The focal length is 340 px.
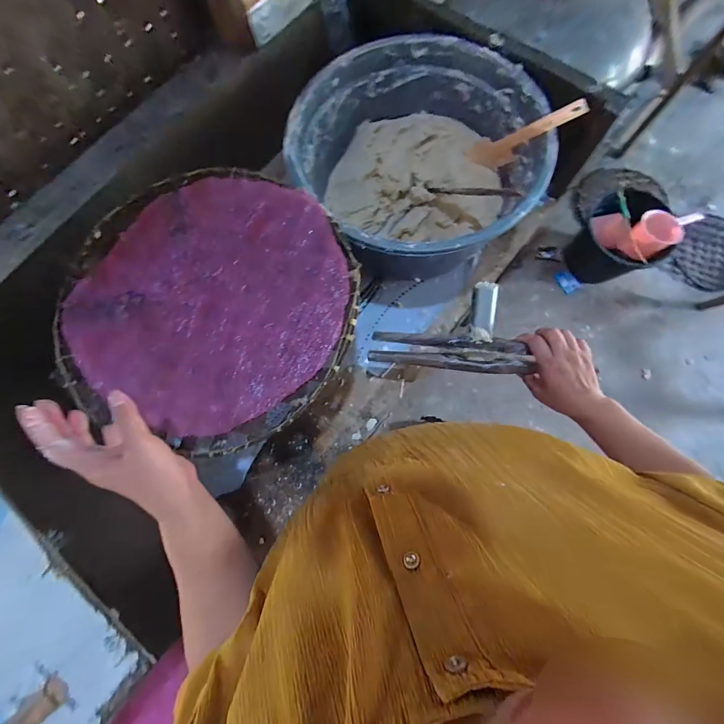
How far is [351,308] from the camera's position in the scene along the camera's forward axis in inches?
16.45

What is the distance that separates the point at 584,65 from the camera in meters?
0.71

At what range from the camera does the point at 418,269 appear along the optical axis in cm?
64.1

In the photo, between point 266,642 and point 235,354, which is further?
point 235,354

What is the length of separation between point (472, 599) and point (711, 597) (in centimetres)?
11.5

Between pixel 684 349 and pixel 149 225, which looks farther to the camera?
pixel 684 349

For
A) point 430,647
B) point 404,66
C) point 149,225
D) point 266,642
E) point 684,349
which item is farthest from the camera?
point 684,349

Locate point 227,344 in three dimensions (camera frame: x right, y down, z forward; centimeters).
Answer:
(-17.1, -2.2, 42.7)

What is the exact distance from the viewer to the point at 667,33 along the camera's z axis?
3.679ft

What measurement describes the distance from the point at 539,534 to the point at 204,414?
0.36 metres

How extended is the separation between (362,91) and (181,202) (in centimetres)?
41.1

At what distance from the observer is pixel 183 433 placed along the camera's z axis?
0.40 metres

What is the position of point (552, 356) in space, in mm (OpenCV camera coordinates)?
(255, -8, 449)

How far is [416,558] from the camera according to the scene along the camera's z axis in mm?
229

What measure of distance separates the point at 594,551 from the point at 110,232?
2.046 ft

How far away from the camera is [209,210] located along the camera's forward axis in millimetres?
468

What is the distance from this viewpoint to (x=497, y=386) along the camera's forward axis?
1326 mm

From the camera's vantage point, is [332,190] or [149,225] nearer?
[149,225]

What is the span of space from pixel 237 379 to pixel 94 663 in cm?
30.5

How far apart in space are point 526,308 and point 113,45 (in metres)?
1.46

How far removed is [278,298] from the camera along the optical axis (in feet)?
1.43

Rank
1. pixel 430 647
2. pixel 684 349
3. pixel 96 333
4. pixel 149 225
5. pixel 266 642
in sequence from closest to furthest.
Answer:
pixel 430 647 → pixel 266 642 → pixel 96 333 → pixel 149 225 → pixel 684 349

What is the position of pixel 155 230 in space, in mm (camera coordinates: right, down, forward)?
(-288, -184, 469)
